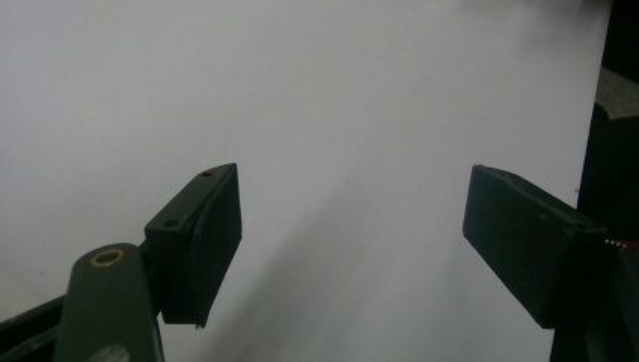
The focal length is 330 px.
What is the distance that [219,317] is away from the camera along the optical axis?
0.127 meters

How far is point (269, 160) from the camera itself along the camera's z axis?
167 mm

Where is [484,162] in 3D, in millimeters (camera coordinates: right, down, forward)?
(94, -11, 186)

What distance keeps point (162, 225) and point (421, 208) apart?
12.8 cm

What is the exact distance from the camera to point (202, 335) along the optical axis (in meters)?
0.123

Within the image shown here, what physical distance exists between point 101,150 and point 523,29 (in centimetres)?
31.0

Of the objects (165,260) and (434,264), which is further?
(434,264)

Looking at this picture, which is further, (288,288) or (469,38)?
(469,38)

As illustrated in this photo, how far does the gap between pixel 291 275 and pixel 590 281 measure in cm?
10.1

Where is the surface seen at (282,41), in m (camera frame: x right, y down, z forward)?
(-0.024, -0.092, 0.215)

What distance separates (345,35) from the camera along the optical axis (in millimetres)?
228

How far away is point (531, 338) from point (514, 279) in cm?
8.3

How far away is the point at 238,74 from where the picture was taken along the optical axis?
19.5 cm

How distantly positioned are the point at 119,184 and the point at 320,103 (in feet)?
0.367

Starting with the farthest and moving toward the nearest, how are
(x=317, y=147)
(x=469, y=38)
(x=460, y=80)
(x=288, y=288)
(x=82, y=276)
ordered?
1. (x=469, y=38)
2. (x=460, y=80)
3. (x=317, y=147)
4. (x=288, y=288)
5. (x=82, y=276)

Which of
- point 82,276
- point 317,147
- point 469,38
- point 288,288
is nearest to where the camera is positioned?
point 82,276

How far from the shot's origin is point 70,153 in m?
0.154

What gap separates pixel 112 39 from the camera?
0.195 m

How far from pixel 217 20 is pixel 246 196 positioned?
134mm

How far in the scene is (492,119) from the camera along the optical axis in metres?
0.204

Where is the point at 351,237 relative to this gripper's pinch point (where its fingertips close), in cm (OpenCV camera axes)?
(0.5, 2.4, 4.0)

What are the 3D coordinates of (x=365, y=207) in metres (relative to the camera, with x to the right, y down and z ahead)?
(0.023, 0.013, 0.161)

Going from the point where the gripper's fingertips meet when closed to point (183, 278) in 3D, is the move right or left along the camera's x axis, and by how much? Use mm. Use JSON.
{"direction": "left", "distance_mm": 39}

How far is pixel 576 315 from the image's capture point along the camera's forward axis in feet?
0.232

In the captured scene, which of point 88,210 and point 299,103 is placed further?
point 299,103

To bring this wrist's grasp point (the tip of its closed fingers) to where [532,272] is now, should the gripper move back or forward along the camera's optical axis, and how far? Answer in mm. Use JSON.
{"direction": "back", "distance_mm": 36}

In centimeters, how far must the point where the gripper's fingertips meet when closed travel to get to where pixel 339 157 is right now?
6.4
